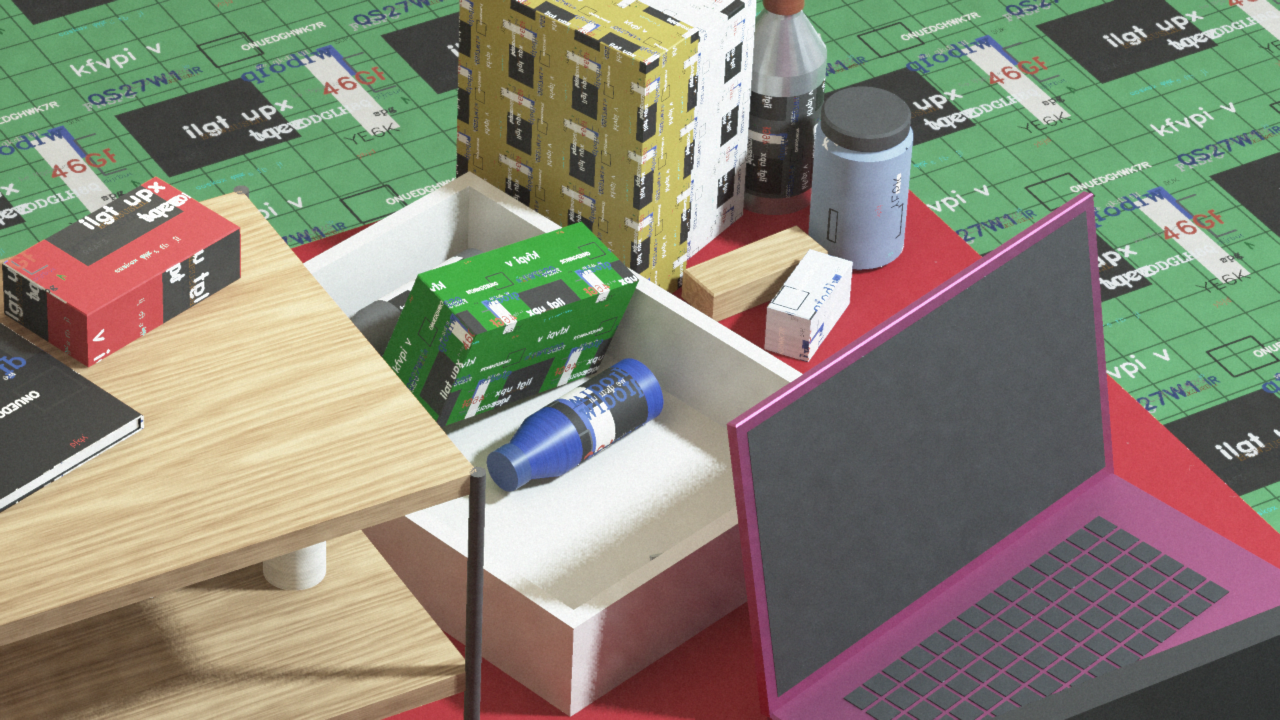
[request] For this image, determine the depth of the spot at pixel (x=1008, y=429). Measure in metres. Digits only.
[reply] 3.39
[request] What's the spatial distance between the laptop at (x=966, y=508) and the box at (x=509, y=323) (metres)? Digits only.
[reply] 0.33
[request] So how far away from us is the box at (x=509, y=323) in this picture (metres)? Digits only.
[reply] 3.44
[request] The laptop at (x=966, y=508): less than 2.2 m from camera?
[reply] no
